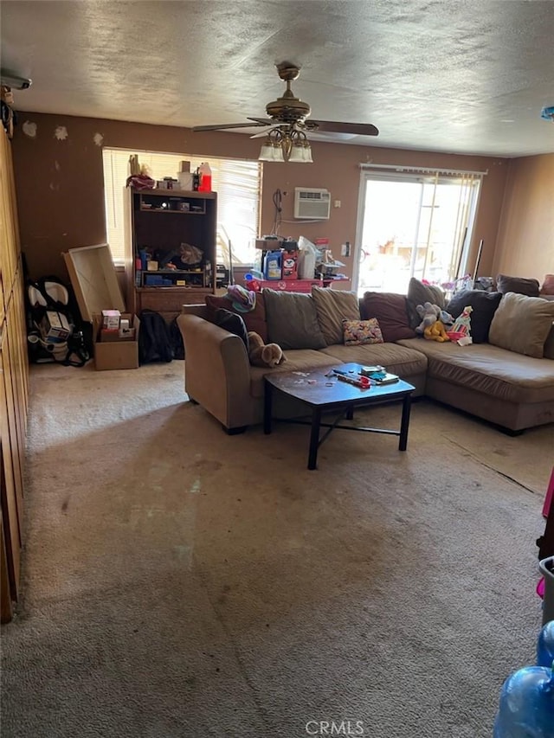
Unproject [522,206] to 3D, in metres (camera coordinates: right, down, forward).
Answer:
(3.41, -2.26, 7.24)

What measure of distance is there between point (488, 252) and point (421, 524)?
6.17m

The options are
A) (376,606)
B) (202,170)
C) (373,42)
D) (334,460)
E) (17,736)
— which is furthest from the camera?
(202,170)

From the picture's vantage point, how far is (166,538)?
94.0 inches

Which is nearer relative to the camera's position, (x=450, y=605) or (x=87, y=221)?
(x=450, y=605)

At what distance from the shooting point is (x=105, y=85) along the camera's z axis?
3.66 m

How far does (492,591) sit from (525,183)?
661 cm

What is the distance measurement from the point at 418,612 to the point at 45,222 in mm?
4941

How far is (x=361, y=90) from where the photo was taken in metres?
3.57

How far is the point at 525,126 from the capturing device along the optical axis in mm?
4746

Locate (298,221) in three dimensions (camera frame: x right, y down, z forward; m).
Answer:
(0.26, -1.79, 6.31)

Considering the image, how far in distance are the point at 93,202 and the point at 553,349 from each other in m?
4.54

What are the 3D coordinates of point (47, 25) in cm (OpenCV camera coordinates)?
(-108, -161, 245)

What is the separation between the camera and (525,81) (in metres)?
3.18

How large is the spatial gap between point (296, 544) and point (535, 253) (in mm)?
6273

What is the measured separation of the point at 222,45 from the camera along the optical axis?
2660 mm

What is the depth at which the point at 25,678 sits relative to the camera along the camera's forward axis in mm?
1647

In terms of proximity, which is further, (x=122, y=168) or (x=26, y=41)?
(x=122, y=168)

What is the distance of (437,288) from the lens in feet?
16.0

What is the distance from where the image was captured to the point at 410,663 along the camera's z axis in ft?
5.78

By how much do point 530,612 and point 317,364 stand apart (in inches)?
83.0

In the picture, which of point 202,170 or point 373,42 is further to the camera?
point 202,170

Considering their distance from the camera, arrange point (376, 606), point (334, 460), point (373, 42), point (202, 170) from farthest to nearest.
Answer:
1. point (202, 170)
2. point (334, 460)
3. point (373, 42)
4. point (376, 606)
